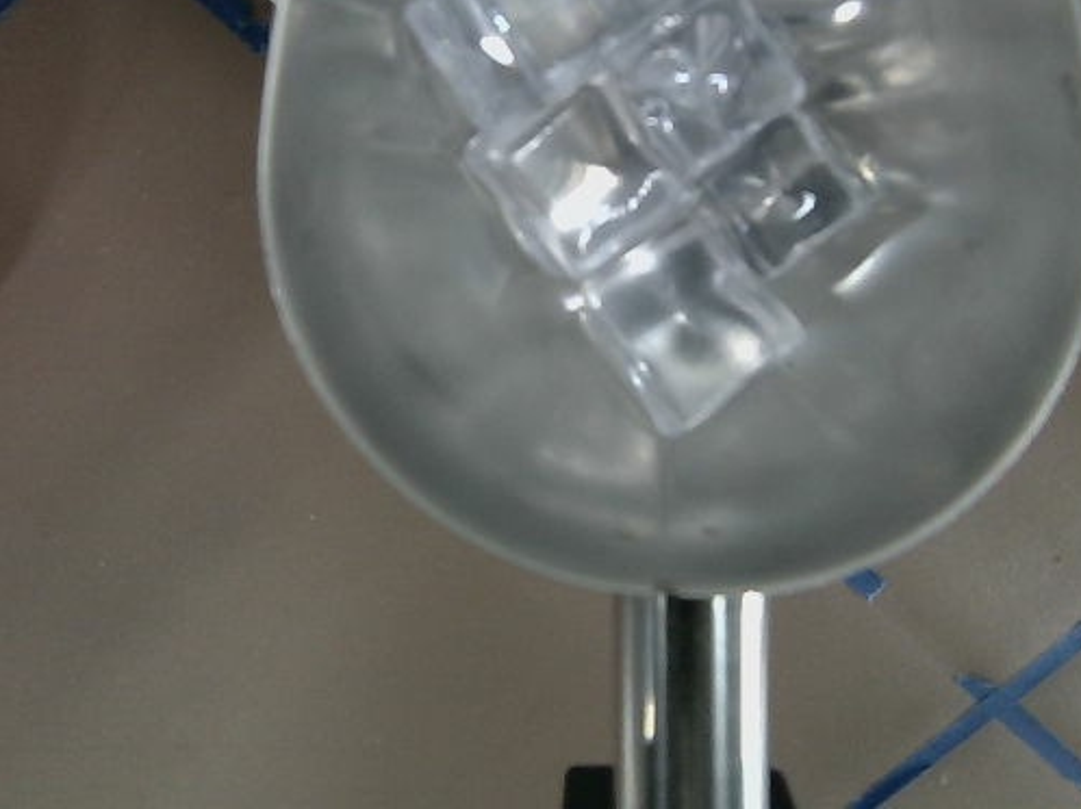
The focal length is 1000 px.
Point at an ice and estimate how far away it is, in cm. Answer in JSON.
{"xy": [682, 319], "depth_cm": 14.5}
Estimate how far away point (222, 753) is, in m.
0.347
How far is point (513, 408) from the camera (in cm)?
13.8
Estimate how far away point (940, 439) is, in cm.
14.4
